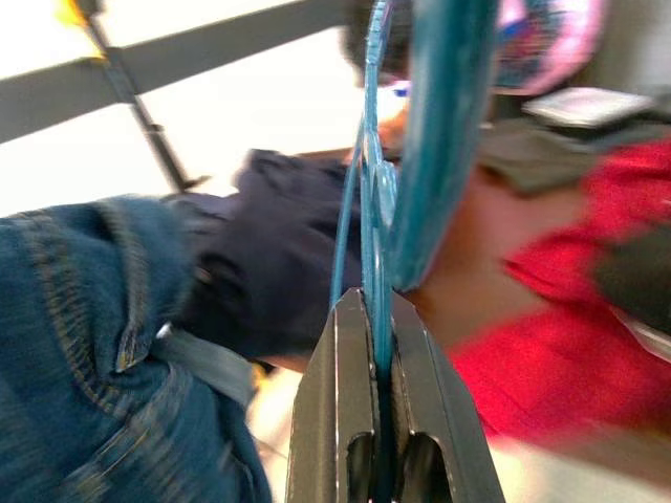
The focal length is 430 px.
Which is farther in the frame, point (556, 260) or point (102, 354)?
point (556, 260)

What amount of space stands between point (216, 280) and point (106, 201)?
120 millimetres

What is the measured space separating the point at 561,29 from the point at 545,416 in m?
0.930

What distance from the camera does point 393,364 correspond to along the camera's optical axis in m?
0.077

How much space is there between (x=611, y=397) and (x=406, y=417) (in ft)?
0.845

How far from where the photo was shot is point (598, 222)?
370 millimetres

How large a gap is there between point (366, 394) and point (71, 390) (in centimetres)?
17.4

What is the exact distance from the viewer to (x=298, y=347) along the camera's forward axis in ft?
1.160

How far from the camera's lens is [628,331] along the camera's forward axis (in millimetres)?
277

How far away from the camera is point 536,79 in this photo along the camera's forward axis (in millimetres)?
975

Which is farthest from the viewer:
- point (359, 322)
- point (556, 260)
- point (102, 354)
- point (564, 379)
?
point (556, 260)

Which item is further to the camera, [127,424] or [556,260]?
[556,260]

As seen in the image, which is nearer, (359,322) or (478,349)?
(359,322)

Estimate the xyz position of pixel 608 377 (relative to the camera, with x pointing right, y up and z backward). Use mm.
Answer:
(173, -82, -264)

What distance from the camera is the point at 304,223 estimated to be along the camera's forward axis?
354 mm

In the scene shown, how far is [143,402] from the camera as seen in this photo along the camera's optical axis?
0.216 metres

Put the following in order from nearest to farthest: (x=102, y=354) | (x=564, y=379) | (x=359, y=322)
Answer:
(x=359, y=322) < (x=102, y=354) < (x=564, y=379)

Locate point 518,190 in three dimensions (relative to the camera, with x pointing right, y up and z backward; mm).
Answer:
(237, 73, -540)

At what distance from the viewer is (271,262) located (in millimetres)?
332

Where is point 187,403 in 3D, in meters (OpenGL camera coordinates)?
(-0.083, -0.089, -0.240)

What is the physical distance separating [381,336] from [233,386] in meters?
0.241

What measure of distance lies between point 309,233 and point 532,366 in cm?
19.1

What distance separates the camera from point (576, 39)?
914 mm
